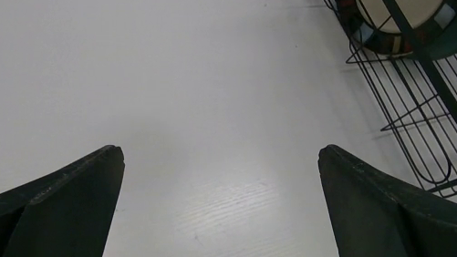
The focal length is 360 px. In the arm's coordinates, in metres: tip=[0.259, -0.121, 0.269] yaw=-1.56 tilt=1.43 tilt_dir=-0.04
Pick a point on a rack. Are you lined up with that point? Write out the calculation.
Rack: pixel (454, 116)
Going straight down, the gripper lands at: (150, 249)
Offset right in the picture: about 0.307 m
Offset up in the picture: about 0.134 m
Picture right, in the arm's axes = (cos(yaw), sin(yaw)) = (cos(-1.56), sin(-1.56)) = (0.011, -1.000)
Picture up, in the arm's axes = (-sin(yaw), cos(yaw)) = (1.000, 0.011)
Move = offset right * picture right + offset up * picture up = 0.307 * (0.011, -1.000) + 0.134 * (1.000, 0.011) = (0.137, -0.306) m
Target = tip + move = (0.259, -0.121) + (0.137, -0.306) = (0.396, -0.427) m
Distance to move = sqrt(0.137^2 + (-0.306)^2) = 0.335 m
Lined up (within 0.02 m)? 0.335 >= 0.02, so no
